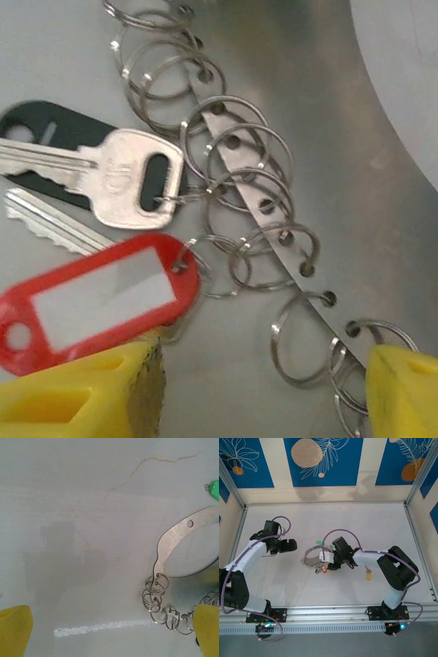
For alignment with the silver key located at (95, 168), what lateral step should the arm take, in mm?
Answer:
42 to the left
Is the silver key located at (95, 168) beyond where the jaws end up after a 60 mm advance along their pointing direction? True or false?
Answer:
false
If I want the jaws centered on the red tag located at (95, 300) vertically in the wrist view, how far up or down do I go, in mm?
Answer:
6 up
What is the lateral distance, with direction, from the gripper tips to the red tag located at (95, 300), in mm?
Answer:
40 to the left
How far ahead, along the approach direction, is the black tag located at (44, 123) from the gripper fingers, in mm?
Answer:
36
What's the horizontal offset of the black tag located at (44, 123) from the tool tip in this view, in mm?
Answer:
55 to the left
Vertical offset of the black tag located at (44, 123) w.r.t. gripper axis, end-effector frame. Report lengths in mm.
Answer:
42 up
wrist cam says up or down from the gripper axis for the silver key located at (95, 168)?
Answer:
up
